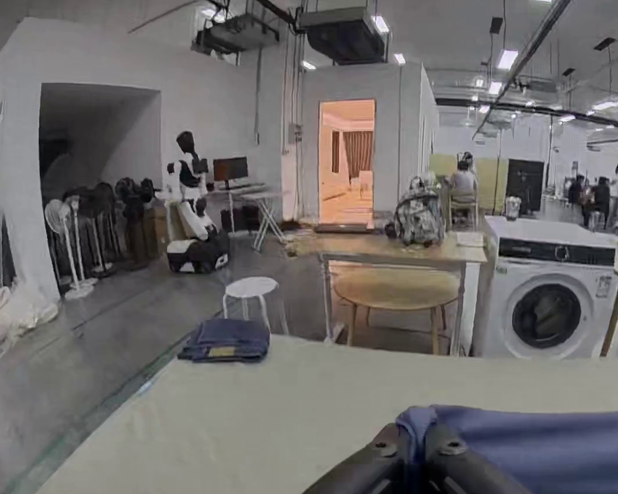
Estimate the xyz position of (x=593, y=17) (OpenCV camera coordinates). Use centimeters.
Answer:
(576.3, -561.2, 440.0)

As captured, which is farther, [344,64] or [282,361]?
[344,64]

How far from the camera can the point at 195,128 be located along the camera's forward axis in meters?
5.024

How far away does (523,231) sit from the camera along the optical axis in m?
1.298

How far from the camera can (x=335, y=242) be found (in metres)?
1.711

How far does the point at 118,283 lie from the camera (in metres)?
3.655

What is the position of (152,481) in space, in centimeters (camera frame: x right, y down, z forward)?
(-35.8, 44.7, 53.4)

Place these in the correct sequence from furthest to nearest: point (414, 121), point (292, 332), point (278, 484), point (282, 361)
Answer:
1. point (414, 121)
2. point (292, 332)
3. point (282, 361)
4. point (278, 484)

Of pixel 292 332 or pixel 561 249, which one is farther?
pixel 292 332

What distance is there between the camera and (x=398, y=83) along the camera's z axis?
220.16 inches

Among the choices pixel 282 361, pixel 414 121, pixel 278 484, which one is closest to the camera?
pixel 278 484

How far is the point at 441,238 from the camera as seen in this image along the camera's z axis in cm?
154.7

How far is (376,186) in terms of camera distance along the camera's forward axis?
20.260ft

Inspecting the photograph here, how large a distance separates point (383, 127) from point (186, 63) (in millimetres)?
3624

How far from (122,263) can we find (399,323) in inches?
151.55

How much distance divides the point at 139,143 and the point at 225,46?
2.258 m

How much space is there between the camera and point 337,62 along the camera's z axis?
570.9cm

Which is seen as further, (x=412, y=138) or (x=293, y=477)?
(x=412, y=138)

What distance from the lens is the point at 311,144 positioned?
6.471 metres

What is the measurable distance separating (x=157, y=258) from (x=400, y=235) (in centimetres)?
391.2

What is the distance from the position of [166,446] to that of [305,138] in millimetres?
6391

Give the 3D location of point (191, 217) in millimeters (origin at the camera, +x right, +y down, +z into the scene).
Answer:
(-1334, -335, 3662)

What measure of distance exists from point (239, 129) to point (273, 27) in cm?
192.8
